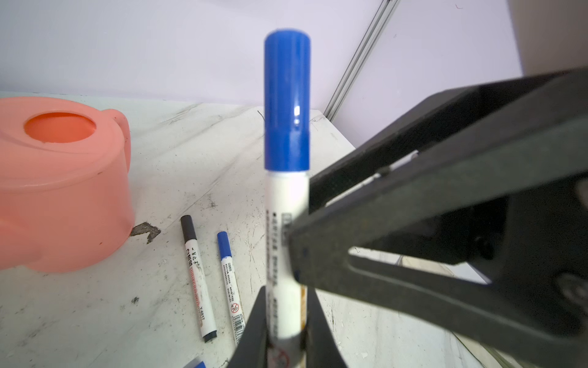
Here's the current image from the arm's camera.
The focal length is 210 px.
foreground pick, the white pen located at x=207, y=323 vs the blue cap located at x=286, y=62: blue cap
